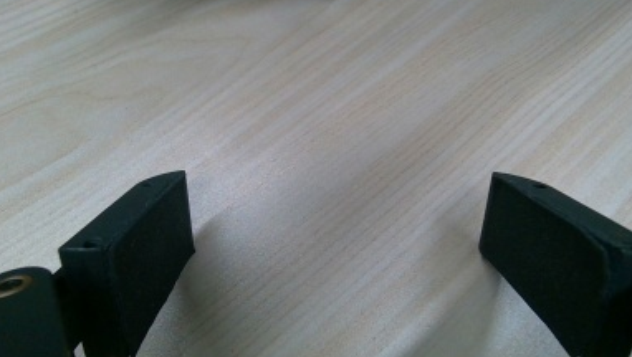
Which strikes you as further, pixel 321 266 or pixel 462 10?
pixel 462 10

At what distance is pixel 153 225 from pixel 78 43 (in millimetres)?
158

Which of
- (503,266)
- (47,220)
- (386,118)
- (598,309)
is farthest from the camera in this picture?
(386,118)

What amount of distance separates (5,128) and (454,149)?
0.663 ft

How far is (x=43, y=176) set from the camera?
0.142m

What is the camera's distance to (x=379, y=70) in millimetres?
178

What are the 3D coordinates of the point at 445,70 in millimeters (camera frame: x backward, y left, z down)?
(-179, -64, -54)

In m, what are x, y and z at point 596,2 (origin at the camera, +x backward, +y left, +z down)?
(-0.206, -0.159, -0.100)

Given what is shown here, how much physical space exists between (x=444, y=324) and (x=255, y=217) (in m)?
0.078

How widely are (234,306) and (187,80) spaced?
0.110 meters

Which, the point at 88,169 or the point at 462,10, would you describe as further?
the point at 462,10

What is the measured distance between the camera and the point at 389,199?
0.146 metres

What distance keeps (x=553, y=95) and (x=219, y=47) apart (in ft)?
0.546

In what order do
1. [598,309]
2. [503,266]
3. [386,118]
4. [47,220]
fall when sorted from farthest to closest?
[386,118] → [47,220] → [503,266] → [598,309]

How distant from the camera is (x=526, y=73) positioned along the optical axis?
0.589ft

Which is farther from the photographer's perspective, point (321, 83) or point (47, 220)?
point (321, 83)

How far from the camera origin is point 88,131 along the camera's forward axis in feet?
0.519

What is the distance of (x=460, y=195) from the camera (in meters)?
0.147

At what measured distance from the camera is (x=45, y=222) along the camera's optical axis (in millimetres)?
126

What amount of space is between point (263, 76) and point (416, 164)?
0.084m

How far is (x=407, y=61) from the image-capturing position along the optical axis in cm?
18.2

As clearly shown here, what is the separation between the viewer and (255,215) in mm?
141

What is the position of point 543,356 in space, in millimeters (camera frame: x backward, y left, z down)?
(-98, -61, 47)
